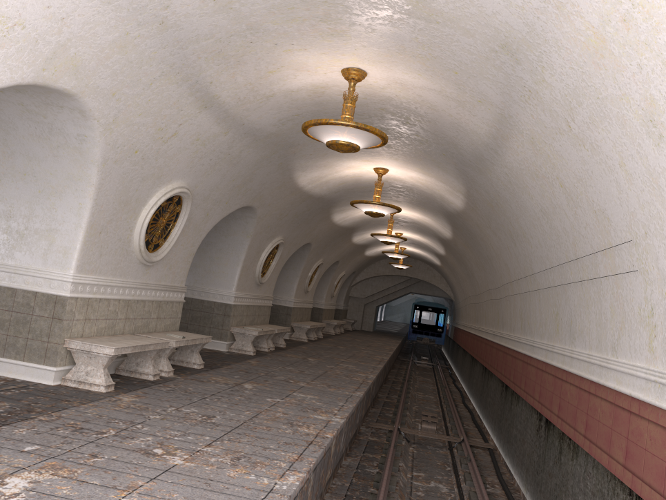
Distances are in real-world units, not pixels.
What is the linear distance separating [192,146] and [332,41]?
2514 mm

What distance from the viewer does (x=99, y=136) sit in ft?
20.4

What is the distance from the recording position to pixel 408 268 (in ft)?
101

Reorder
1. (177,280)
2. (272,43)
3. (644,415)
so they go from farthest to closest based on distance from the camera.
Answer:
(177,280) > (272,43) > (644,415)

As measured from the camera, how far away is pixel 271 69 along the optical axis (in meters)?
6.92

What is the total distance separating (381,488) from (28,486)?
4.74m

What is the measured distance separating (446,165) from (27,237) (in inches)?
242

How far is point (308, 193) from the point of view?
12.9 meters

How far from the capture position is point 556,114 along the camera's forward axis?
5198mm

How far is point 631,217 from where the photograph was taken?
185 inches

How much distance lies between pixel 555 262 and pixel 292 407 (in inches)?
145

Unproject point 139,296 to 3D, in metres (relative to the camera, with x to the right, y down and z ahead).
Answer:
(-2.68, 0.64, 8.45)

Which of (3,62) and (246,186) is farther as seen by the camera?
(246,186)

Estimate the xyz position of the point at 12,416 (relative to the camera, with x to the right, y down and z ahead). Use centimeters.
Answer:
(-271, 141, 517)

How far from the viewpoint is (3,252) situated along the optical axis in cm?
695

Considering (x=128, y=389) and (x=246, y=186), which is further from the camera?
(x=246, y=186)

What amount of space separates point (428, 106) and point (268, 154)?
3.08 m

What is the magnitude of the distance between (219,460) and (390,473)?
4495mm

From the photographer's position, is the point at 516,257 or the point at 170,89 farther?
the point at 516,257

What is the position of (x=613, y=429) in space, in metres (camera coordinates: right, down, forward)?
(2.40, 1.54, 5.25)

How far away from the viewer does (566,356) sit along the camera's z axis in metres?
7.14

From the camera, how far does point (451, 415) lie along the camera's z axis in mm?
14890

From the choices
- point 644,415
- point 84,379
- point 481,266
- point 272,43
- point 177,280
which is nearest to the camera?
point 644,415
